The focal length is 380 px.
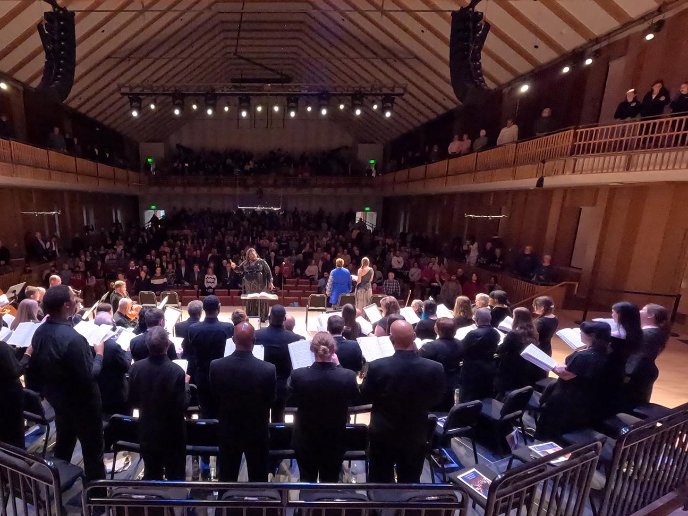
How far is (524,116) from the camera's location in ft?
44.1

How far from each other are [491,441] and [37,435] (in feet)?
15.3

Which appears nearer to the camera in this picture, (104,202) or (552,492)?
(552,492)

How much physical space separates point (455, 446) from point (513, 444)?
22.6 inches

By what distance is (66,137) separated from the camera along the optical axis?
13.4m

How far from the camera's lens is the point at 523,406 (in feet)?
13.4

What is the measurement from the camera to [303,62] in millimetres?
17234

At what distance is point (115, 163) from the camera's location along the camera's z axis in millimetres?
15812

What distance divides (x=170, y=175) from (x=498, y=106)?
14324mm

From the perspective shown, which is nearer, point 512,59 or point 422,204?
point 512,59

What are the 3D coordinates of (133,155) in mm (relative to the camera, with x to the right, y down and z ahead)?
(-12787, -6148, 20790)

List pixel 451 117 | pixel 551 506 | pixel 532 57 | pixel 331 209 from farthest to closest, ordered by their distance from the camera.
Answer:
pixel 331 209 → pixel 451 117 → pixel 532 57 → pixel 551 506

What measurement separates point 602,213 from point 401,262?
15.7 feet

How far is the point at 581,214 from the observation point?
37.4 ft

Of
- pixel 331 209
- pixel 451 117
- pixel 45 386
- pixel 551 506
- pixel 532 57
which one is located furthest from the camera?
pixel 331 209

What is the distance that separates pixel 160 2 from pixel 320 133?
44.7ft

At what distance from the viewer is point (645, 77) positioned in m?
9.58

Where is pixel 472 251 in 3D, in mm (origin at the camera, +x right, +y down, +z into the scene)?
(3701, -266, 12878)

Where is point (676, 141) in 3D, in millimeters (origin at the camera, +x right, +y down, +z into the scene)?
(5495, -2049, 7740)

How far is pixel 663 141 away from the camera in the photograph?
7.79 m

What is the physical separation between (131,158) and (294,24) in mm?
13008

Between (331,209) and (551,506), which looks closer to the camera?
(551,506)

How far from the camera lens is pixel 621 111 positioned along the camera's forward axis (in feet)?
28.8
